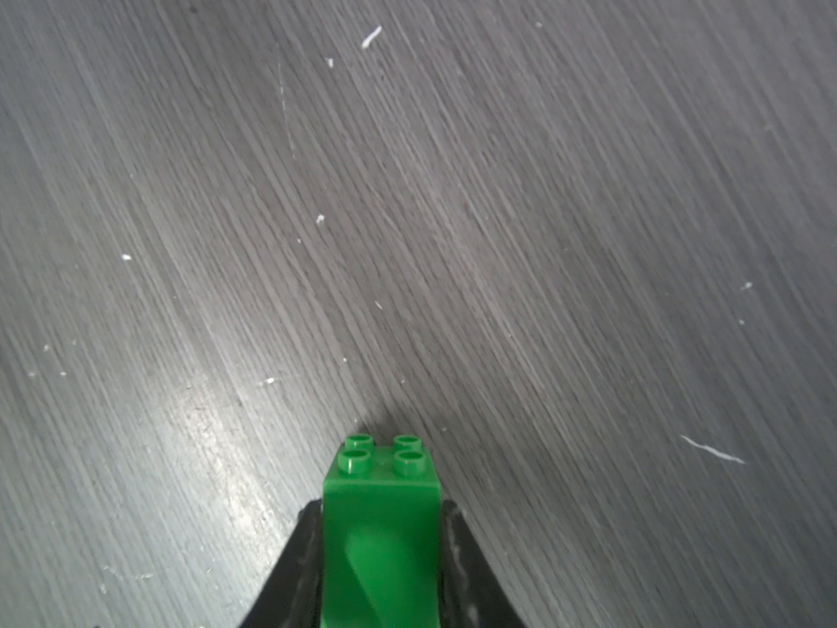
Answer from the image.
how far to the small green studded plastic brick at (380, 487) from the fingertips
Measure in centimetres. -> 1.2 cm away.
